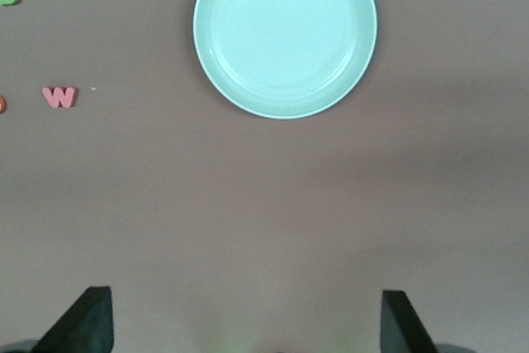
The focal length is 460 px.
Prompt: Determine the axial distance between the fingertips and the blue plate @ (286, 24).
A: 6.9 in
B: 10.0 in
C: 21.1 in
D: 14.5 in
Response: D

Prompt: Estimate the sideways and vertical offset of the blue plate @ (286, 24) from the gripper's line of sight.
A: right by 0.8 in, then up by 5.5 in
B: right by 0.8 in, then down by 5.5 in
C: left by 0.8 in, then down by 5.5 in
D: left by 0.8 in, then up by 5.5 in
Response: A

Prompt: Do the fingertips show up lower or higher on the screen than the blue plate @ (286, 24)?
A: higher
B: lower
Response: B

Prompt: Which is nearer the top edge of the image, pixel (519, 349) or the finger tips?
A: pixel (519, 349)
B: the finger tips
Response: B

